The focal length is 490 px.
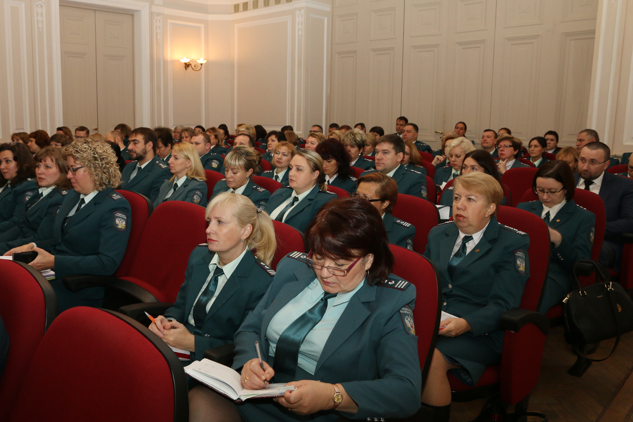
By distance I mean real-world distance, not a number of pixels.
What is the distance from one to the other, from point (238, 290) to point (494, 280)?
104 cm

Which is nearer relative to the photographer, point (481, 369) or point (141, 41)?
point (481, 369)

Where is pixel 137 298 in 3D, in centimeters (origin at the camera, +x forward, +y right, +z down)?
(214, -78, 38)

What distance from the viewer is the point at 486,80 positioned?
7941 millimetres

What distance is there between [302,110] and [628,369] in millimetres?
8067

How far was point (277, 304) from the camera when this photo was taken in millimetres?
1572

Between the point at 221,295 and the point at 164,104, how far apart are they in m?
9.52

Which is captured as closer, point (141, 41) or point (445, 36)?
point (445, 36)

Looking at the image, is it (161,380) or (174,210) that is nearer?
(161,380)

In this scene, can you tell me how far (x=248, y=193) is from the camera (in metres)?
3.73

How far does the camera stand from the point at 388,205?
2.60 meters

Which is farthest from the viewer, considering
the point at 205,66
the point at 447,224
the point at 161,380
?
the point at 205,66

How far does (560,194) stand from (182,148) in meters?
2.74

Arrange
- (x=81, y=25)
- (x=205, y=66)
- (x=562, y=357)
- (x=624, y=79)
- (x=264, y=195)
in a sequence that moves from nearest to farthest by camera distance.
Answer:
1. (x=562, y=357)
2. (x=264, y=195)
3. (x=624, y=79)
4. (x=81, y=25)
5. (x=205, y=66)

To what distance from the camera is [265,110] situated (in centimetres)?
1073

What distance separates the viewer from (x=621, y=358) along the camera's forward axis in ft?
9.40

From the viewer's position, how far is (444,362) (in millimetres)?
1866

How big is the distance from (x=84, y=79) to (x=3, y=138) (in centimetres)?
198

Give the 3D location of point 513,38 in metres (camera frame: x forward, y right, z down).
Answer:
(7.55, 3.02, -2.65)

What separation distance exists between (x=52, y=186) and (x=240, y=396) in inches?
96.1

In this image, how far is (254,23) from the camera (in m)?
10.6

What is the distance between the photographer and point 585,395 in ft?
8.11

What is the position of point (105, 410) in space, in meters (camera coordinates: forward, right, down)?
(0.98, -0.42, 0.40)
